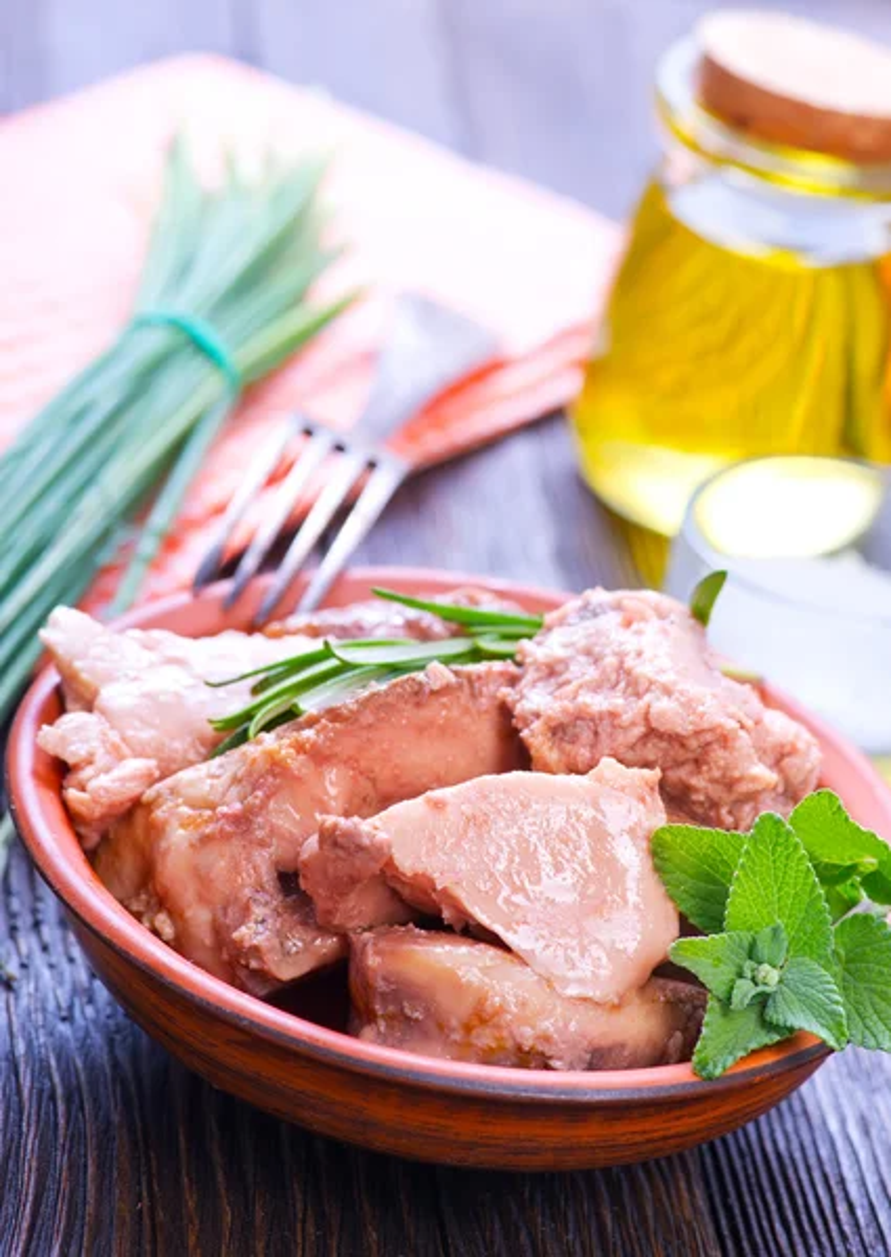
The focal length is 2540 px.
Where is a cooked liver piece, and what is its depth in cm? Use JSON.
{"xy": [279, 805], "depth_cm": 36.2}
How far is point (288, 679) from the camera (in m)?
0.383
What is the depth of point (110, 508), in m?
0.476
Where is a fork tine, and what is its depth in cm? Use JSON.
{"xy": [281, 508], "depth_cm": 46.9}
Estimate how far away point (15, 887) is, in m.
0.417
